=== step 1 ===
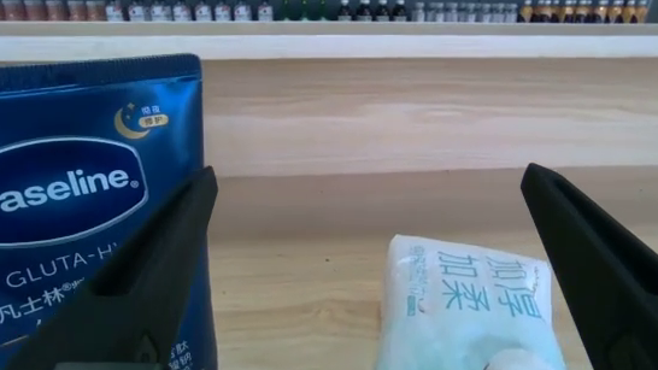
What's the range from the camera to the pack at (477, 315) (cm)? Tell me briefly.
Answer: Somewhere near 18.9 cm.
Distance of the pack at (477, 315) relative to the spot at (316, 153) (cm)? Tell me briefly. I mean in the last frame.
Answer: 28.1 cm
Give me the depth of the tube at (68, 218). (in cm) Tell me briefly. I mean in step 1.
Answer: 10.4 cm from the camera.
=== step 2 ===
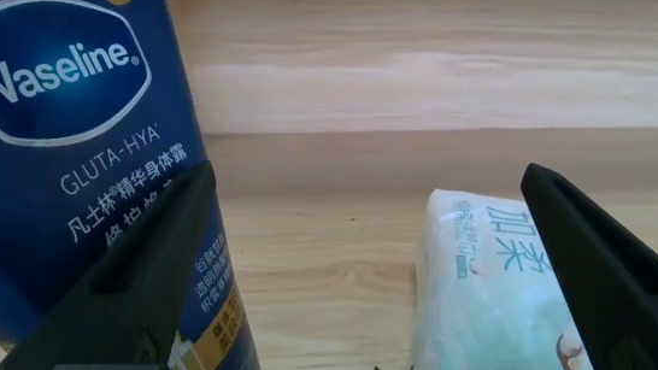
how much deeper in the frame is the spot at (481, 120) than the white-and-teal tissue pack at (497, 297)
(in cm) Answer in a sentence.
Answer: The spot at (481, 120) sits 26.2 cm further back.
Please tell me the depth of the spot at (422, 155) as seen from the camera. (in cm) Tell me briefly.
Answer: Somewhere near 37.3 cm.
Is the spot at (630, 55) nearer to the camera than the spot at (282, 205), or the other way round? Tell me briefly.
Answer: The spot at (282, 205).
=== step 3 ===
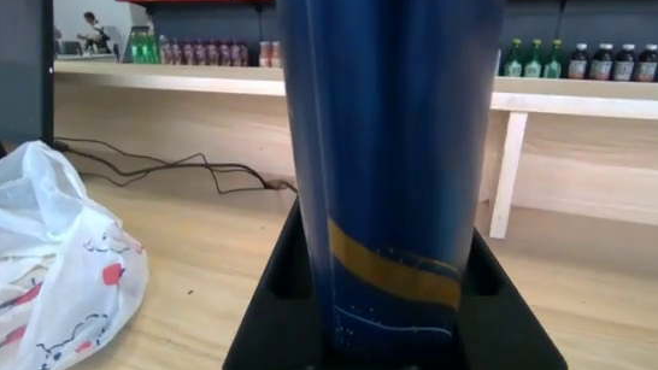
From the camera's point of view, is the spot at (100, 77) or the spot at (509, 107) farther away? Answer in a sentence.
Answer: The spot at (100, 77) is deeper.
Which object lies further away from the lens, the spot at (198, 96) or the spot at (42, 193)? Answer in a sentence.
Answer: The spot at (198, 96) is further.
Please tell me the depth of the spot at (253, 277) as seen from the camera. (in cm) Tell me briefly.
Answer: 39.6 cm, roughly.
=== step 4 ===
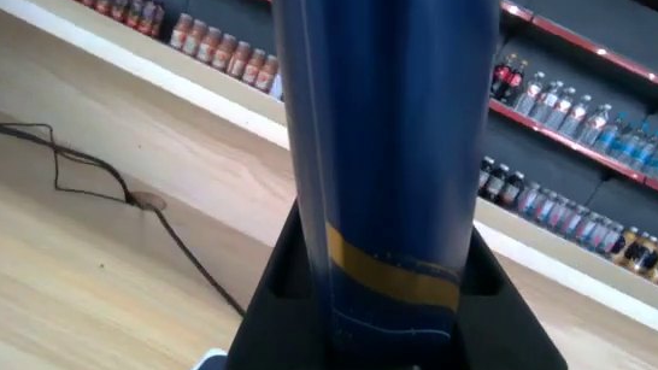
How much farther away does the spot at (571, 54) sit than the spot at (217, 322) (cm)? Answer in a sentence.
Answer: The spot at (571, 54) is 119.8 cm farther back.
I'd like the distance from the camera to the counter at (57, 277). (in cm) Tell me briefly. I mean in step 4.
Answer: About 31.8 cm.
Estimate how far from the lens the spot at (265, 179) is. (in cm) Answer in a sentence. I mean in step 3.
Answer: The camera is 63.3 cm from the spot at (265, 179).
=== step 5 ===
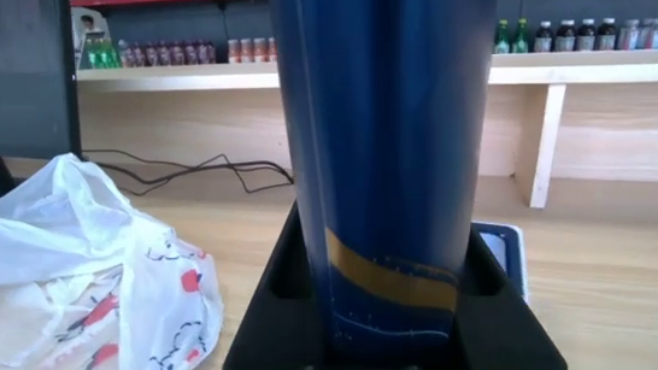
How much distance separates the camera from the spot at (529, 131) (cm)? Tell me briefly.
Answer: 47.3 cm from the camera.
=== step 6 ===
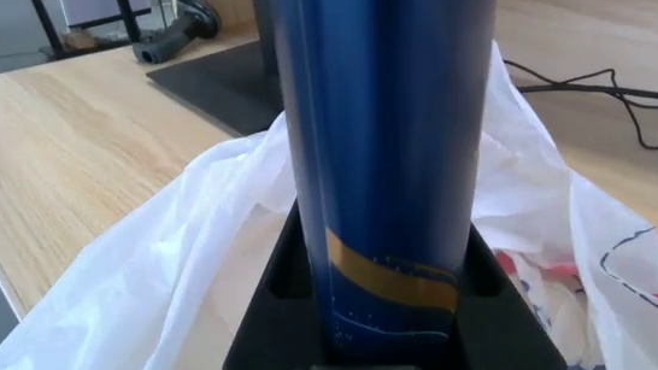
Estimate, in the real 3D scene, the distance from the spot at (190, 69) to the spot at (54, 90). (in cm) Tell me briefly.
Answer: approx 15.4 cm
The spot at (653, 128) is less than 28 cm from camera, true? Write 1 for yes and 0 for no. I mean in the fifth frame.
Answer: 0
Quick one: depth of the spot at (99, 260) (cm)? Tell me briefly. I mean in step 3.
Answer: About 36.7 cm.
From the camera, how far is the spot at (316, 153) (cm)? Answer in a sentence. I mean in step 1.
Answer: That's 43.7 cm.
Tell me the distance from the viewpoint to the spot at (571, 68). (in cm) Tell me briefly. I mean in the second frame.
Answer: 38.1 cm or so.
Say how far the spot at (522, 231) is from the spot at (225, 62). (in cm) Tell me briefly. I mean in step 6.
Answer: approx 40.7 cm
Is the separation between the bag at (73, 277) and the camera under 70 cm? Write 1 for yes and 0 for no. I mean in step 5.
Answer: 1
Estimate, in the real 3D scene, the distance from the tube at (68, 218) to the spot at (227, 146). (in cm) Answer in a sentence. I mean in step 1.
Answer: My estimate is 33.3 cm.
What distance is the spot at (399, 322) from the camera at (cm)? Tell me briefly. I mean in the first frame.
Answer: About 19.2 cm.
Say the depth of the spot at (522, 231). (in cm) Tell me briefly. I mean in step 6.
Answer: Somewhere near 19.1 cm.
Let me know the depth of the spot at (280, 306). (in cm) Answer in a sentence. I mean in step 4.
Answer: That's 7.5 cm.
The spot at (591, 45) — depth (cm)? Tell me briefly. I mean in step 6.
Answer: About 36.5 cm from the camera.
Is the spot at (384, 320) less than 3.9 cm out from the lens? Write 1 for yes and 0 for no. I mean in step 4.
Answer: 0
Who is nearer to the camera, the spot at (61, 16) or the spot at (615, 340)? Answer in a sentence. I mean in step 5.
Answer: The spot at (615, 340) is the nearer one.
